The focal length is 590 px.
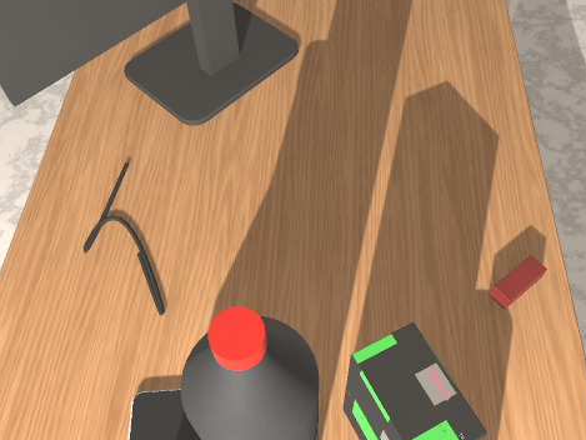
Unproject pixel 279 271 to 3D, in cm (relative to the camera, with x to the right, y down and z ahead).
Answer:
(-1.6, 5.9, 68.1)

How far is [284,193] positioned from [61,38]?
1.017 feet

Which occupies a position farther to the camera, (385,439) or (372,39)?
(372,39)

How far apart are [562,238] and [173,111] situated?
1264mm

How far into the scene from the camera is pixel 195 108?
810mm

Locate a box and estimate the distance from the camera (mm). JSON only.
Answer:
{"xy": [407, 413], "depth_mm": 437}

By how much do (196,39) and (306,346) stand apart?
551 millimetres

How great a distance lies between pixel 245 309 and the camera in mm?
318

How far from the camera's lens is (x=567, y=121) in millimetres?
1883

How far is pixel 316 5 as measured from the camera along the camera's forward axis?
0.937 metres

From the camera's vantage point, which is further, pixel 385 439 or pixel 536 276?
pixel 536 276

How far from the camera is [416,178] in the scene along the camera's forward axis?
0.747 meters

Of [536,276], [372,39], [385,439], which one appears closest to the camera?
[385,439]

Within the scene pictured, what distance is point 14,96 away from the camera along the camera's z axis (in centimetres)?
65.8

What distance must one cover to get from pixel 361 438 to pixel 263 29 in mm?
607

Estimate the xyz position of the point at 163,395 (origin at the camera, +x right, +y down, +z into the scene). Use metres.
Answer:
(-0.131, 0.176, 0.599)

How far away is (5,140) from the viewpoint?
6.258ft

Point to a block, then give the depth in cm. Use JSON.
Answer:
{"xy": [517, 281], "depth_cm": 64.1}

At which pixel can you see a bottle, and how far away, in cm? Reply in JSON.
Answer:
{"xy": [255, 404], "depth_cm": 33.5}

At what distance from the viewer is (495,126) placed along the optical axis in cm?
78.9
